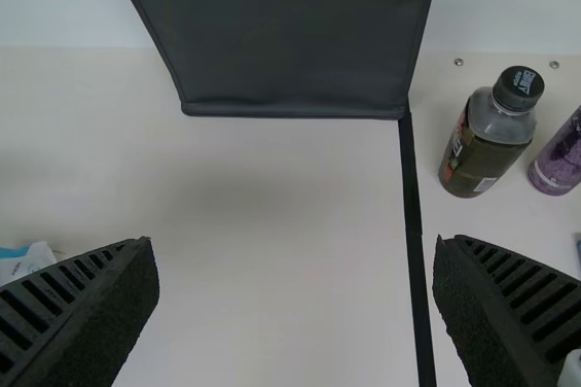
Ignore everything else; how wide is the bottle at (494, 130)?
6.9 cm
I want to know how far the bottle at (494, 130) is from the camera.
38.3 cm
